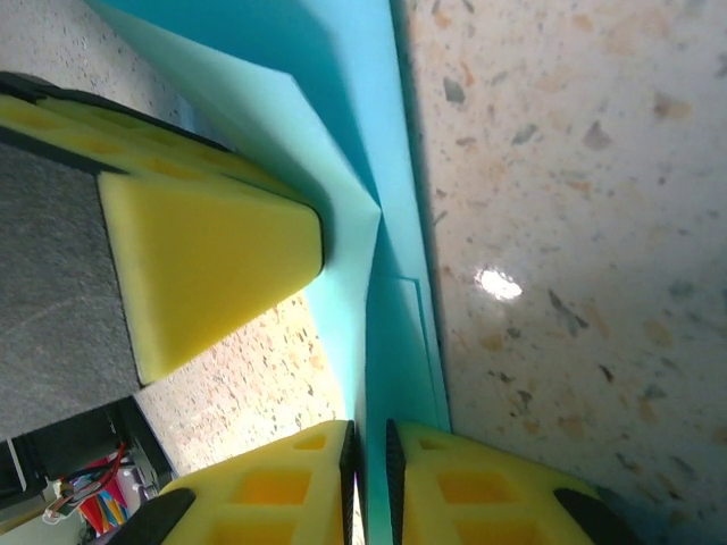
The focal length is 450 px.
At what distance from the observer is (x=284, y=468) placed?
69 millimetres

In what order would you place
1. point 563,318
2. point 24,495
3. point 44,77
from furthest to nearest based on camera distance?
point 24,495, point 44,77, point 563,318

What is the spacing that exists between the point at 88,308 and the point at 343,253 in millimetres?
45

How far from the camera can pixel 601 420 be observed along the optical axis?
6.0 cm

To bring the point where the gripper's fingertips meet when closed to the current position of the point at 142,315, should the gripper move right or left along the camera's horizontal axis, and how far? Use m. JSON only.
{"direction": "left", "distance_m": 0.036}

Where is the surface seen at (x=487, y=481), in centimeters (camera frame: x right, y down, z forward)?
(1.9, 3.2, 6.9)

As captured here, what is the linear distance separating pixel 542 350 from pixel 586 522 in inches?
0.87

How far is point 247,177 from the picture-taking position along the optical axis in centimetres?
9.1

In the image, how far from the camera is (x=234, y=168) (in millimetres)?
94

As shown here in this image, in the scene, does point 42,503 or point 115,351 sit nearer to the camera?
point 115,351

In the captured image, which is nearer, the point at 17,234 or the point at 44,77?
the point at 17,234

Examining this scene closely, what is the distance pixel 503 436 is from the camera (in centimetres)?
7.4

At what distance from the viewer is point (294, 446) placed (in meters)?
0.076

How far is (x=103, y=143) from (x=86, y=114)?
24 millimetres

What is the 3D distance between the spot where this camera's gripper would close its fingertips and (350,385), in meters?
0.014

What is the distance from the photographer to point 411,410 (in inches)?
3.41

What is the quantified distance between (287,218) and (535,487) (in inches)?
2.34

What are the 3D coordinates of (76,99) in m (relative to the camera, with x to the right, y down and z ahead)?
(-0.064, -0.040, 0.098)

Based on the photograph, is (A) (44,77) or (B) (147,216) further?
(A) (44,77)

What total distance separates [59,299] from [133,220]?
0.017 metres

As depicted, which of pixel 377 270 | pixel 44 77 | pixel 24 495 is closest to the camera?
pixel 377 270

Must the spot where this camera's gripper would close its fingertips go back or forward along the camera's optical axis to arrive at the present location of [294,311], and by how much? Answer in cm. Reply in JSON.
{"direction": "forward", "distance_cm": 2.3}

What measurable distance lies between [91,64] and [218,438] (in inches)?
6.91

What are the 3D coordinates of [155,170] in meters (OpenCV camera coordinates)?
(-0.036, -0.018, 0.076)

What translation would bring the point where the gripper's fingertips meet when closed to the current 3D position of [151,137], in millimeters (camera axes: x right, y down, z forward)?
(-47, -65, 2)

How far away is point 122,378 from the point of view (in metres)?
0.072

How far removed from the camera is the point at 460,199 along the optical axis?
6.7cm
